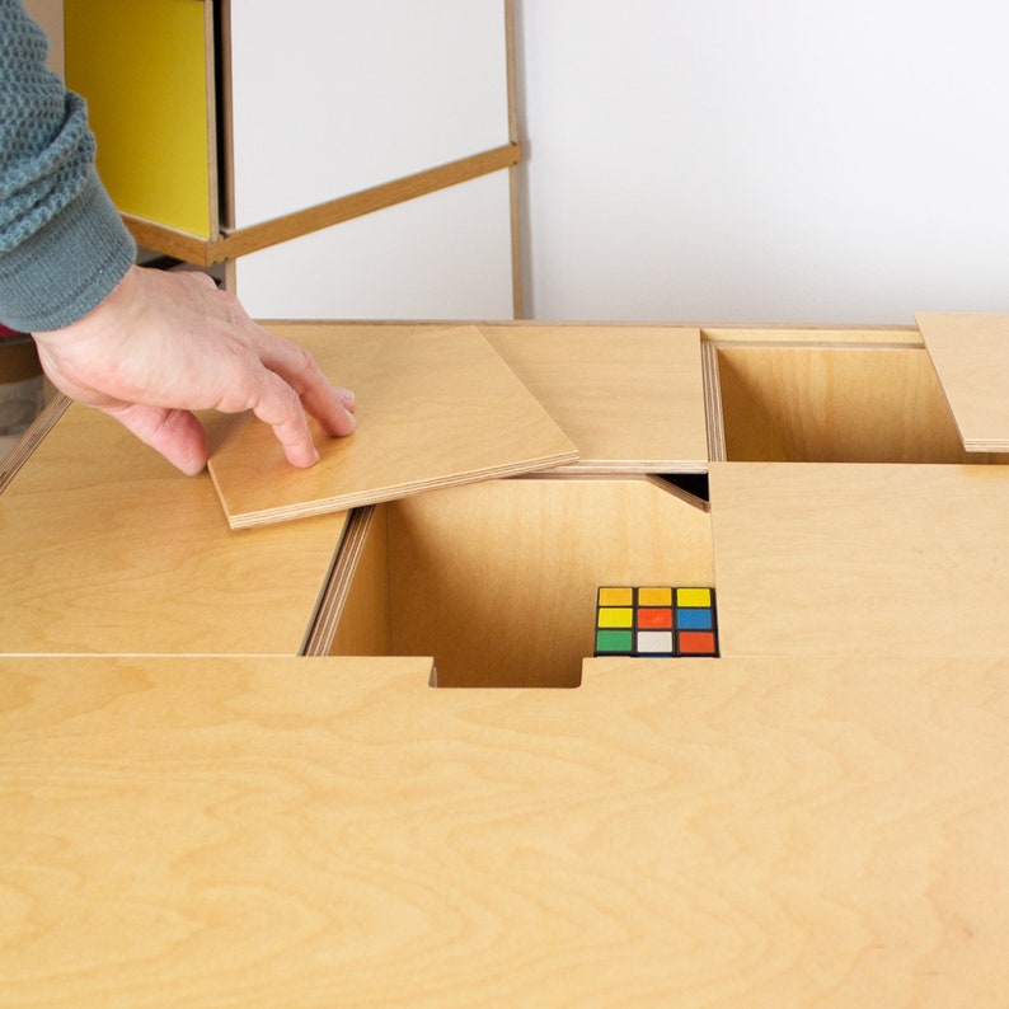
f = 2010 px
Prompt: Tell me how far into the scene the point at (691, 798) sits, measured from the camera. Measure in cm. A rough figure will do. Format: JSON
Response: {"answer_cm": 68}

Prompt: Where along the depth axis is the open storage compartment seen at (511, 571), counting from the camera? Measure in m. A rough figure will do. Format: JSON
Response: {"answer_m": 0.90}

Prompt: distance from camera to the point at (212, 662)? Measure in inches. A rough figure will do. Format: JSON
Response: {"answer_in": 30}

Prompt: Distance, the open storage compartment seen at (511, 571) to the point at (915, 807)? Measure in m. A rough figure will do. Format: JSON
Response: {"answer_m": 0.27}

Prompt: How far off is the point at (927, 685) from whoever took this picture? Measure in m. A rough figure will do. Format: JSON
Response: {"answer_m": 0.73}

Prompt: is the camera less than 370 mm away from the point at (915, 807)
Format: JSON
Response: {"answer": false}

